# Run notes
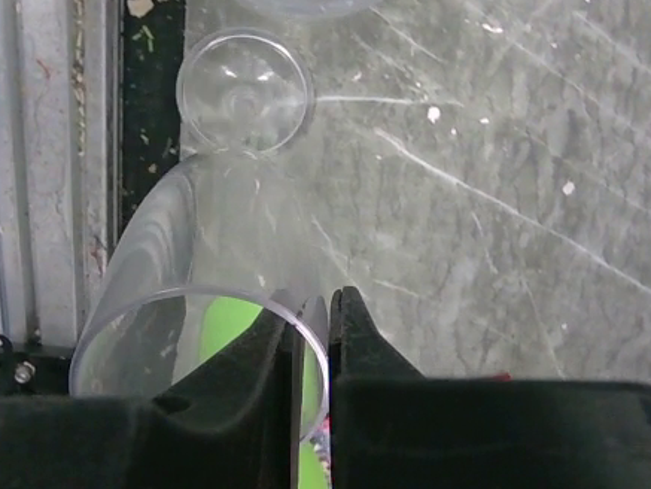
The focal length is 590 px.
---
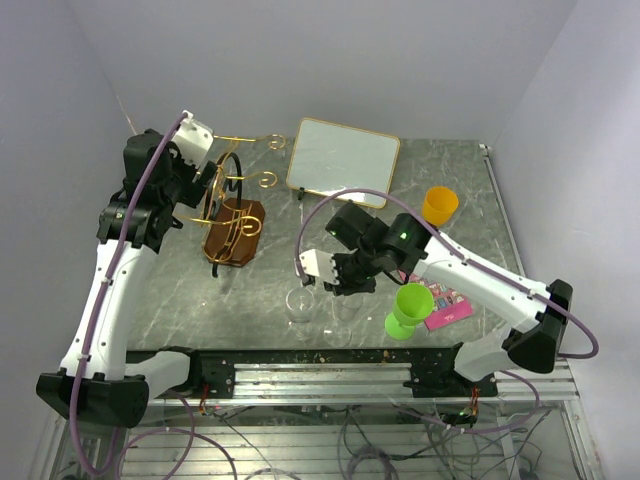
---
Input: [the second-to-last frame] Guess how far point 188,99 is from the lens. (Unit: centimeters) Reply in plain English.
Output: The depth is 30.5 cm.
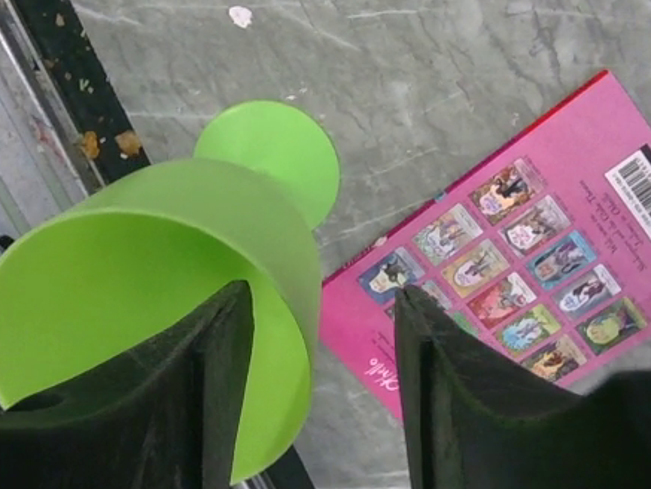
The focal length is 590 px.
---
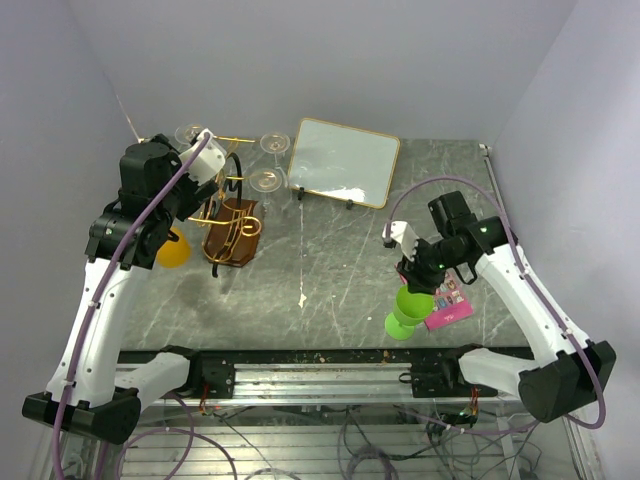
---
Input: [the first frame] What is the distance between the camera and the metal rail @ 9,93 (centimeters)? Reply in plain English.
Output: It's about 29.9 cm away.
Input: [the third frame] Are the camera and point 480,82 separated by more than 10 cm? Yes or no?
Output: yes
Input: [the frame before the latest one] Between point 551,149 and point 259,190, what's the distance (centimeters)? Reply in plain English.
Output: About 16.6 cm.
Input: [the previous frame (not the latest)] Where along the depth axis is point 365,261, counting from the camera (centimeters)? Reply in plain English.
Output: Depth: 30.6 cm.
